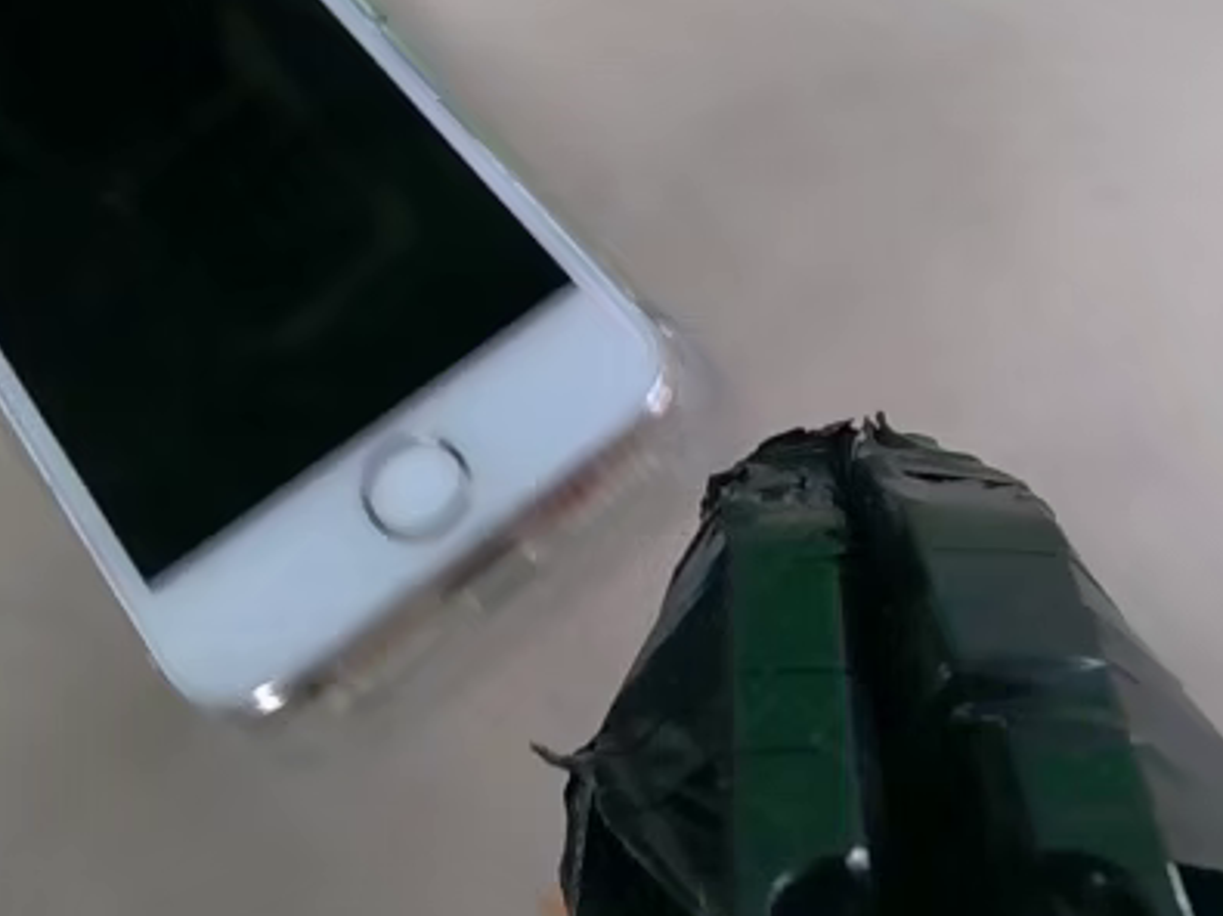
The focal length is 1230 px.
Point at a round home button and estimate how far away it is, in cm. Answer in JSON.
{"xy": [413, 487], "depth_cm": 11.9}
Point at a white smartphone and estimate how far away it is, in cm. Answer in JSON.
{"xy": [373, 431], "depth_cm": 12.2}
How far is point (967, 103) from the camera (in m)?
0.146
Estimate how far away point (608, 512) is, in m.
0.124
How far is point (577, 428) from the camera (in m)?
0.122
